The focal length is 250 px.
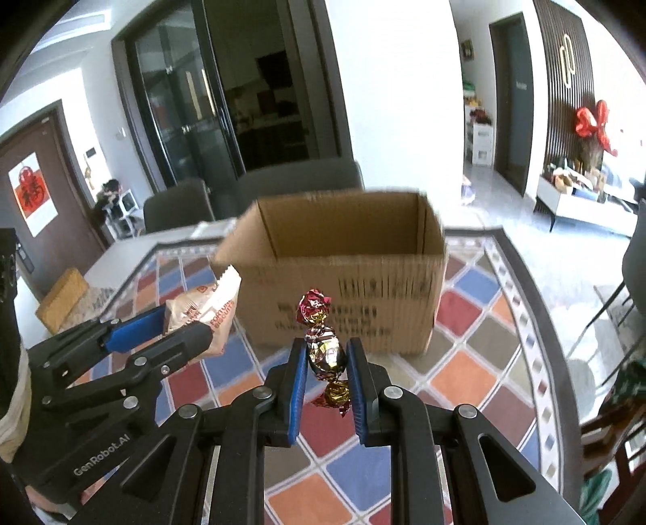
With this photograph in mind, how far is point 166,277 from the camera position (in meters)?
0.521

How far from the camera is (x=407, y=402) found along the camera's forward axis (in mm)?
70

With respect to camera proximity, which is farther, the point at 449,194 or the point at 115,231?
the point at 115,231

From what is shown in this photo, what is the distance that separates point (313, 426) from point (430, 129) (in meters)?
1.298

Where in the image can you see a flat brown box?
(61, 299)

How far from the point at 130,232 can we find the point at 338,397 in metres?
2.290

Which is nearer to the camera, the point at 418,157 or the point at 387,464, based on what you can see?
the point at 387,464

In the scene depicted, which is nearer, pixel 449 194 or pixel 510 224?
pixel 449 194

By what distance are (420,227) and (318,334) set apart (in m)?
0.251

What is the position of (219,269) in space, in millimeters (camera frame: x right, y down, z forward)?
(-109, -9, 237)

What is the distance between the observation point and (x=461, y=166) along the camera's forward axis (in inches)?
43.09

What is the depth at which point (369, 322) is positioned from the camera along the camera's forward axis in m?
0.250

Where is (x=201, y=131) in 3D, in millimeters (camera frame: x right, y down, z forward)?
(-838, -984, 1298)

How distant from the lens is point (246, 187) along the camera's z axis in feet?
2.145

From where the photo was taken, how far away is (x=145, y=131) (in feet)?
4.121

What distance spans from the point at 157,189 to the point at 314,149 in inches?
49.60

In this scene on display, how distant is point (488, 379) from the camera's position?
0.772 ft

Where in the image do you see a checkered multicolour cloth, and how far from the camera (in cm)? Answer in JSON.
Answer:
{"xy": [464, 364], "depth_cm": 25.9}

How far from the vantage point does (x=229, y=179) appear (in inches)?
60.59
